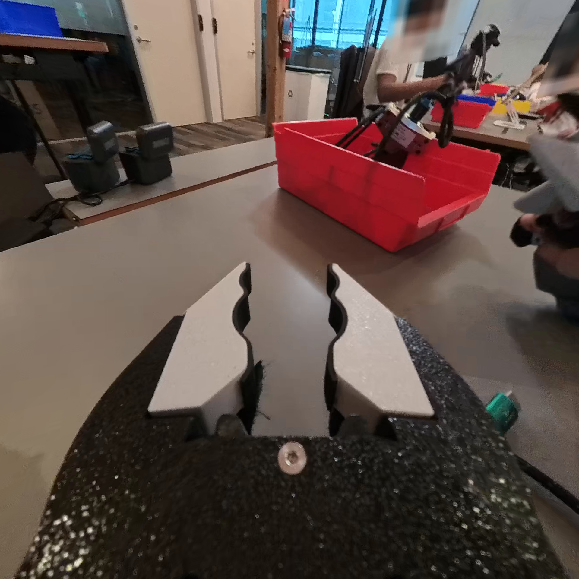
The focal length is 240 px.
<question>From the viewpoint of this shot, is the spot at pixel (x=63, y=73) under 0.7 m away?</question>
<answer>No</answer>
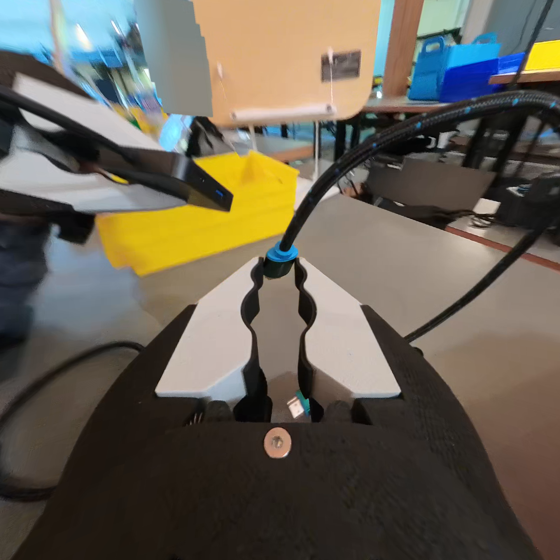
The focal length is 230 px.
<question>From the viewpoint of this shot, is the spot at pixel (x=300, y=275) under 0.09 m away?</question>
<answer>No</answer>
